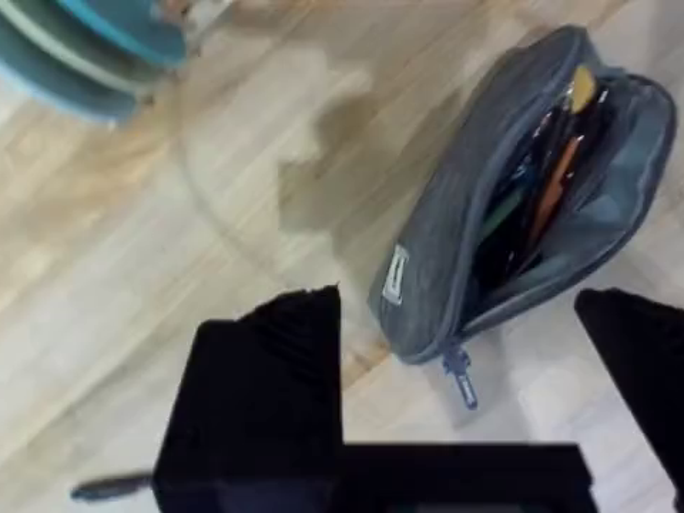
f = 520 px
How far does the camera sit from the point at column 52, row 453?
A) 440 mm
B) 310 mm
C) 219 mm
A
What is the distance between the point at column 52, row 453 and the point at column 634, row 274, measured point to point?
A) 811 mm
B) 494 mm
B
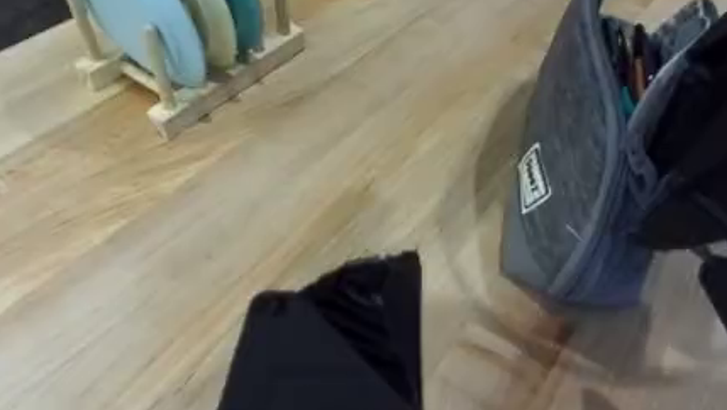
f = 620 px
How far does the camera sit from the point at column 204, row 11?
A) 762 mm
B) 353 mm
B
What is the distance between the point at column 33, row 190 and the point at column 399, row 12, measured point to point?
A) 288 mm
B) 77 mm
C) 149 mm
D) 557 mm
A
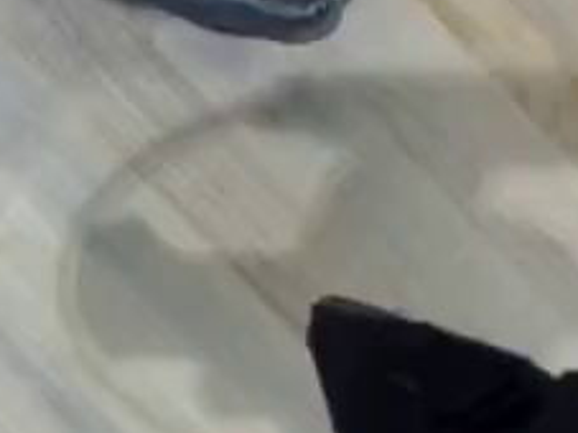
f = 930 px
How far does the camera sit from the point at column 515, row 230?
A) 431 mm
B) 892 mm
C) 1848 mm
A
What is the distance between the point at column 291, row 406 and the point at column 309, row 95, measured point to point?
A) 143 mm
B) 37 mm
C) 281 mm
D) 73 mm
A
